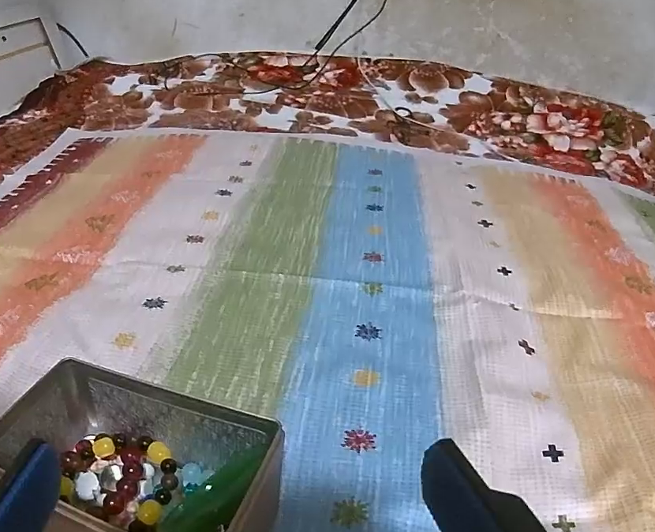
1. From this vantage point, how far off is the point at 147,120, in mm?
Maybe 911 mm.
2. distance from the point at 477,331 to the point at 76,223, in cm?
roughly 46.9 cm
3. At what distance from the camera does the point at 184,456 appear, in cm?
Approximately 26.1 cm.
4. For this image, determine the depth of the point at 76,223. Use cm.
About 53.6 cm from the camera.
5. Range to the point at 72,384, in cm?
Roughly 25.8 cm.
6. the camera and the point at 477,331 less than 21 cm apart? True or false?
False.
